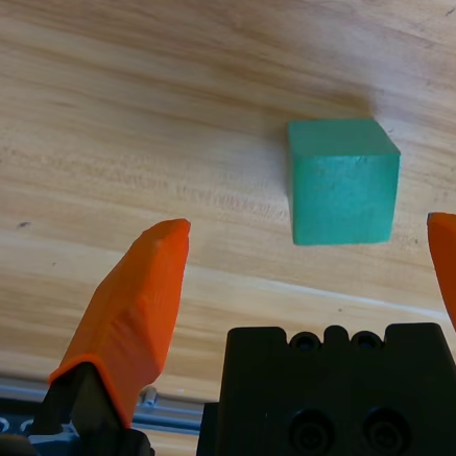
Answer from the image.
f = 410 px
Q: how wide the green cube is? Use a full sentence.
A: Width-wise, the green cube comes in at 41 mm.
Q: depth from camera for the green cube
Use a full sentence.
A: Looking through the camera, the green cube is about 156 mm away.
